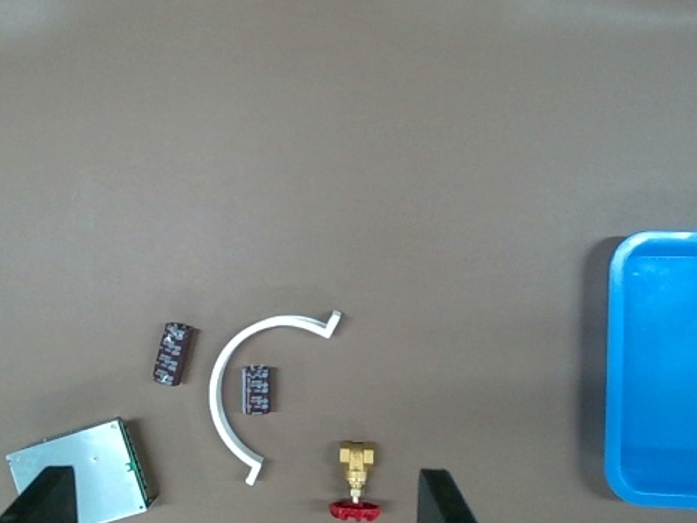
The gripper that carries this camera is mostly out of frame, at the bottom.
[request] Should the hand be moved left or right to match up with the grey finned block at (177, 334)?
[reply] Left
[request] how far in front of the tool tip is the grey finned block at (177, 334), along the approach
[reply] 43.5 cm
